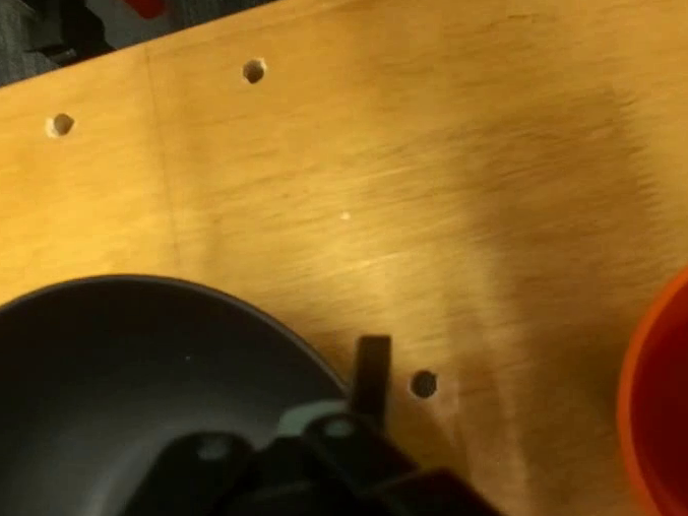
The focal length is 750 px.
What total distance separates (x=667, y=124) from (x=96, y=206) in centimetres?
21.5

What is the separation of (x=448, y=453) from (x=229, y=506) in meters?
0.156

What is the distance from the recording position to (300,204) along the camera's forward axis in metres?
0.279

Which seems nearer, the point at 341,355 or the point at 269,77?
the point at 341,355

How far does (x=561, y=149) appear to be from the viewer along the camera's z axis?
255 millimetres

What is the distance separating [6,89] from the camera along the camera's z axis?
0.326 meters

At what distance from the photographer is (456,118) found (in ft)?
0.878

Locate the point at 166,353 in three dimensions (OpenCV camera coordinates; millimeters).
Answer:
(-58, 32, 251)

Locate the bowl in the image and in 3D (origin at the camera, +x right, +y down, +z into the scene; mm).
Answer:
(22, 424), at (-105, 55, 256)

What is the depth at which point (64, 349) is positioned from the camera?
0.244 meters

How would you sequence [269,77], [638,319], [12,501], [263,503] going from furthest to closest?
[269,77]
[12,501]
[638,319]
[263,503]

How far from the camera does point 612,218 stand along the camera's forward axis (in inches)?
9.65

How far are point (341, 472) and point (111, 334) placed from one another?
0.154 metres

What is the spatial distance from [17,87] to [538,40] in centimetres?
21.1

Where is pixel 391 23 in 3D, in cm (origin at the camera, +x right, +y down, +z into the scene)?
(1.8, -8.7, 28.2)

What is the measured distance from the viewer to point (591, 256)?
245mm

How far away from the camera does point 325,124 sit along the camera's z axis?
0.282m

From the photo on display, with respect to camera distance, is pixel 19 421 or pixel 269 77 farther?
pixel 269 77
